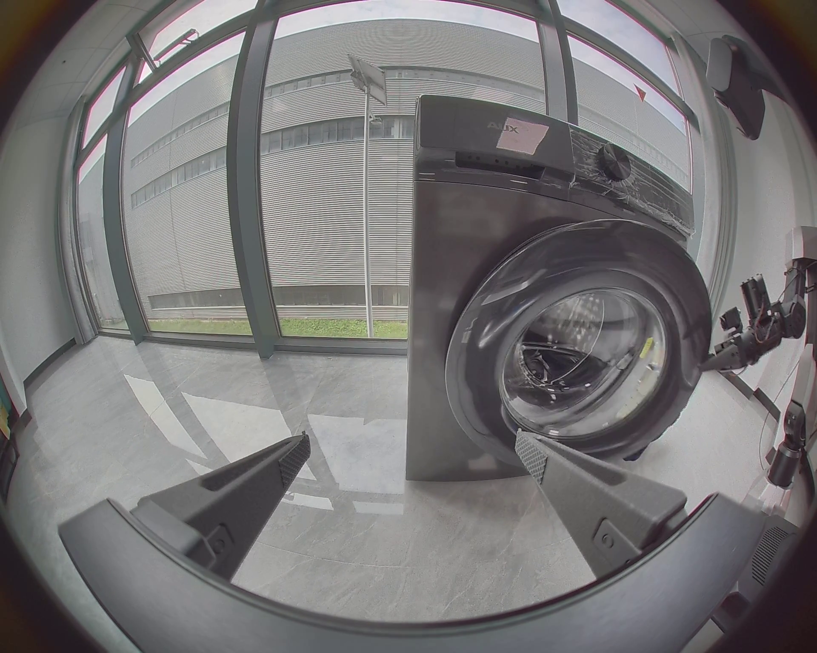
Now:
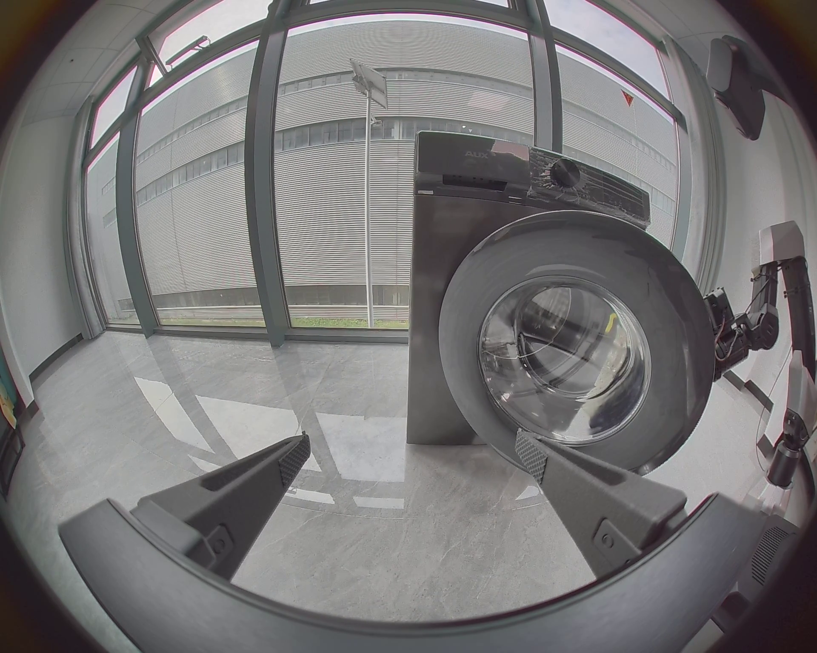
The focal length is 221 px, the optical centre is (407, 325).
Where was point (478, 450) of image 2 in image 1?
[486, 485]
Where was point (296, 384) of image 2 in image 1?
[285, 402]
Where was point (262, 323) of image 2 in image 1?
[250, 331]
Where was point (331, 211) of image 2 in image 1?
[322, 210]
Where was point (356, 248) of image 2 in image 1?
[354, 248]
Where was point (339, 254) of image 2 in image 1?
[332, 257]
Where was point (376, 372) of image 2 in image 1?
[373, 390]
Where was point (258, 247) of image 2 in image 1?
[242, 250]
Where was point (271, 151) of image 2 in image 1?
[256, 149]
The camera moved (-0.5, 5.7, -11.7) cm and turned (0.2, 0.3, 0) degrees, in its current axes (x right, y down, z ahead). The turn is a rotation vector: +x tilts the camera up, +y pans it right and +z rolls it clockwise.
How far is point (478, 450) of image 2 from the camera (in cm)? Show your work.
Match in image 1: (486, 485)
Lens distortion: too large to triangulate
Depth ≈ 66.5 cm
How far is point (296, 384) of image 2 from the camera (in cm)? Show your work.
Match in image 1: (285, 402)
Lens distortion: too large to triangulate
Depth ≈ 94.0 cm
